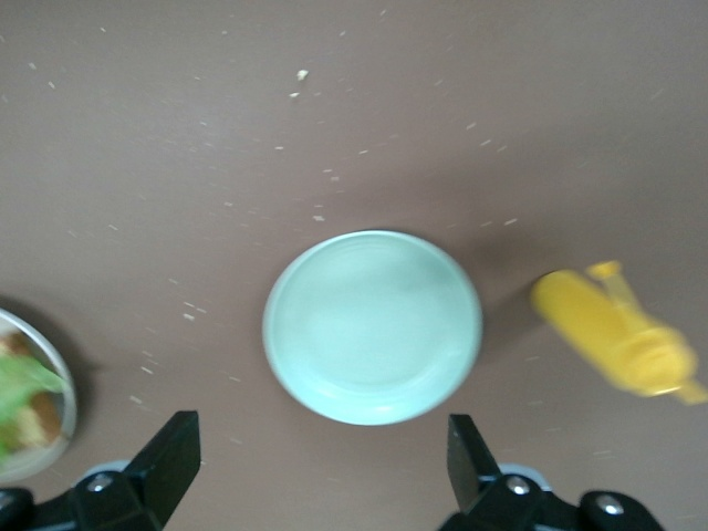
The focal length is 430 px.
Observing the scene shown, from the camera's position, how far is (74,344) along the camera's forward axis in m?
0.430

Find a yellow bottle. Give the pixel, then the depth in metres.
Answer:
(614, 333), 0.300 metres

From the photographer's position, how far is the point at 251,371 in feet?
1.448

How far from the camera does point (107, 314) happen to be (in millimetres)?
422

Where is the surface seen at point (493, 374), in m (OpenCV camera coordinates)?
(0.144, 0.113, 0.449)

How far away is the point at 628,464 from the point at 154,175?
59.2 centimetres

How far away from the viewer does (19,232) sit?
397 mm

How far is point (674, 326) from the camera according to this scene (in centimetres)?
43.7

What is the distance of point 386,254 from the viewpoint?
39.9 centimetres

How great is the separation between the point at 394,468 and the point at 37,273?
1.380ft

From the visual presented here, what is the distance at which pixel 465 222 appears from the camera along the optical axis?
0.403 m

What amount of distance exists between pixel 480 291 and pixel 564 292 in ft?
0.251

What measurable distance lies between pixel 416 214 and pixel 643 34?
242 mm

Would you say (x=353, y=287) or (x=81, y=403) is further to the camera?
(x=81, y=403)

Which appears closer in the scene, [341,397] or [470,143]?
[470,143]

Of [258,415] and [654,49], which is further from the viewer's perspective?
[258,415]

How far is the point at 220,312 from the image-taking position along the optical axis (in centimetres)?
42.3

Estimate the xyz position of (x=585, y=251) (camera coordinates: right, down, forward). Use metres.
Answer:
(0.222, -0.015, 0.413)
